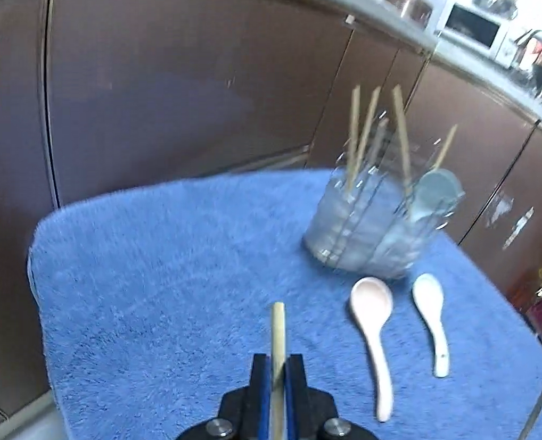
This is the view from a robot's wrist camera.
What's the depth to the fluffy blue towel at (156, 292)?

28.3 cm.

What is the Euclidean distance between the spot at (98, 102) and the spot at (345, 82)?

55.0 cm.

What's the distance between the fluffy blue towel at (156, 292) and the spot at (303, 209)?

23.6 cm.

